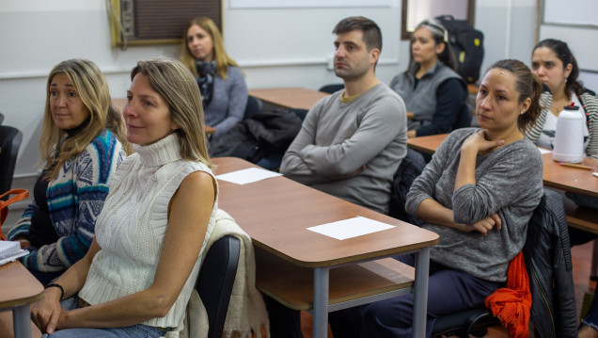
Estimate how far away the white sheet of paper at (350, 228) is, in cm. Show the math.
Endpoints: (307, 229), (395, 226)
True size ≈ 27.0 cm
Apparent size = √((395 - 307)² + (229 - 226)²) = 88 px
Focal length ≈ 710 px
Distance from the camera = focal length × true size / apparent size = 710 × 27.0 / 88 = 217.8 cm
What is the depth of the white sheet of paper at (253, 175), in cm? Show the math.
Endpoints: (215, 177), (281, 174)
True size ≈ 26.8 cm
Apparent size = √((281 - 215)² + (177 - 174)²) = 66 px
Distance from the camera = focal length × true size / apparent size = 710 × 26.8 / 66 = 288.3 cm
